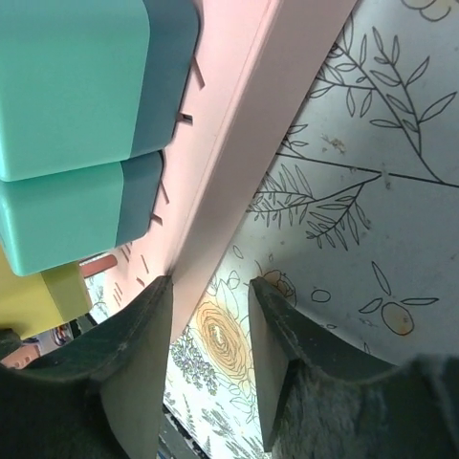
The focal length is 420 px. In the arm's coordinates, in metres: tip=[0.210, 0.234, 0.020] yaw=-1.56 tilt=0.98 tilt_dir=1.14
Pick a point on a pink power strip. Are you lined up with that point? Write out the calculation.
Pink power strip: pixel (266, 37)
Going straight down, the gripper lands at: (245, 269)
Error right in the picture ≈ 0.033 m
Error up in the picture ≈ 0.084 m
Picture right, in the arm's axes = (cos(yaw), sin(yaw)) = (cos(-1.56), sin(-1.56)) = (0.011, -1.000)
Picture up, in the arm's axes = (-sin(yaw), cos(yaw)) = (1.000, 0.011)
Move = error right · picture right + error up · picture up = 0.033 · (0.011, -1.000) + 0.084 · (1.000, 0.011) = (0.084, -0.032) m
New position = tip + move = (0.210, 0.234) + (0.084, -0.032) = (0.294, 0.202) m
Distance to move = √(0.084² + (-0.032)²) = 0.090 m
Lined up (within 0.02 m)? 0.090 ≥ 0.02, so no
